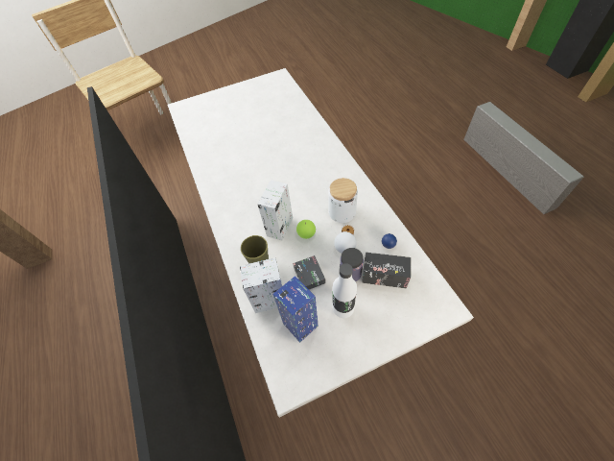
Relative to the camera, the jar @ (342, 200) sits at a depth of 1041 mm.
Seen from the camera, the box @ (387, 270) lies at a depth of 956 mm.
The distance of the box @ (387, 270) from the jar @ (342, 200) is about 244 mm.
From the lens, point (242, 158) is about 1334 mm away.
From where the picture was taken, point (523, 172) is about 2006 mm away.
